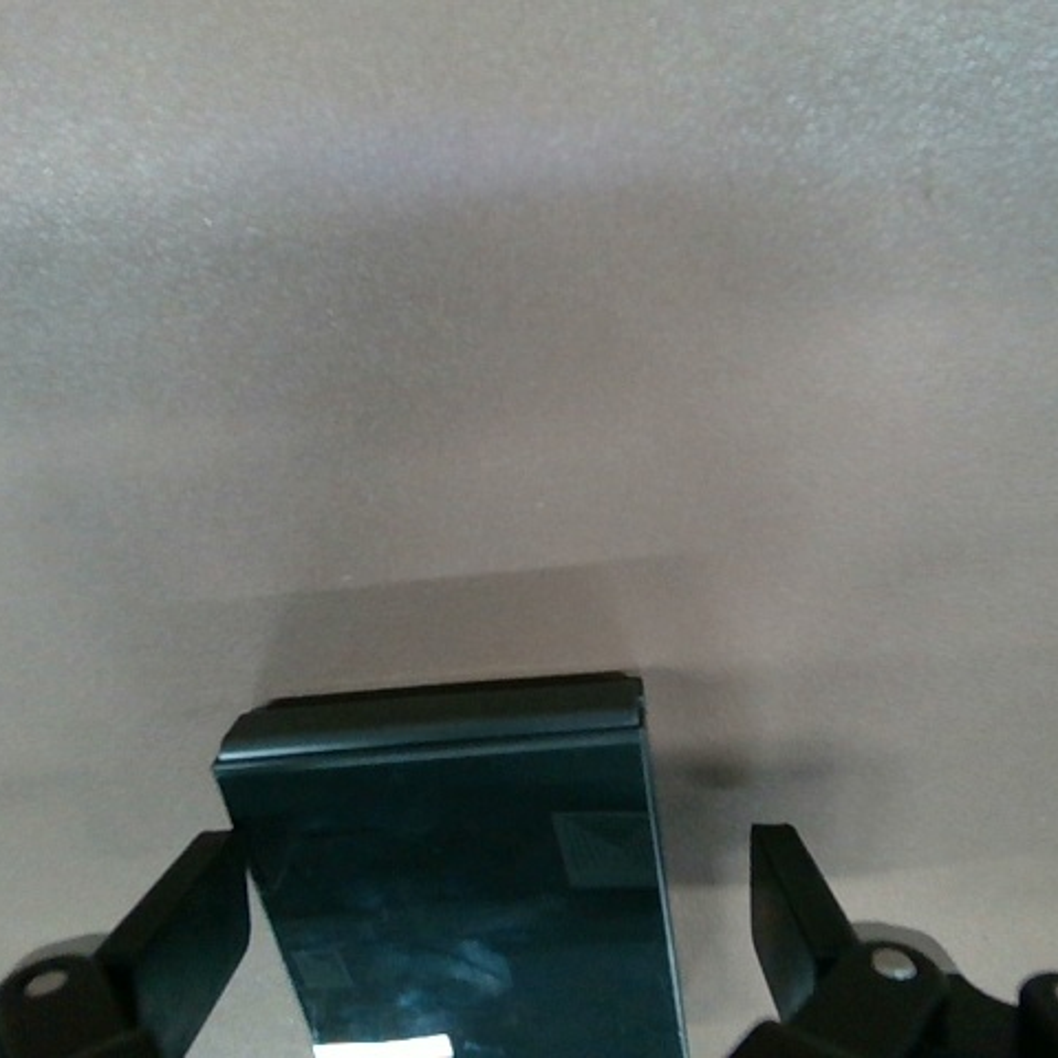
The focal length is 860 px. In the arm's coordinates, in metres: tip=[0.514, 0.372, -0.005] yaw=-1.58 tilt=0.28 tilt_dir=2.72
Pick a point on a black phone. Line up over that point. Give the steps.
Black phone: pixel (452, 882)
Where the gripper would land: (500, 842)
Error right in the image ≈ -0.003 m
Error up in the image ≈ 0.011 m (measured parallel to the ground, though from here the point appears below the landing spot)
Image right, in the arm's axes = (cos(yaw), sin(yaw)) = (cos(-1.58), sin(-1.58)) = (-0.009, -1.000)
Image up, in the arm's axes = (-sin(yaw), cos(yaw)) = (1.000, -0.009)
Move = error right × image right + error up × image up = -0.003 × (-0.009, -1.000) + 0.011 × (1.000, -0.009) = (0.011, 0.003) m
Target = tip + move = (0.514, 0.372) + (0.011, 0.003) = (0.525, 0.375) m
Distance to move = √(0.011² + 0.003²) = 0.011 m
Lined up to begin with (within 0.02 m)? 0.011 < 0.02, so yes
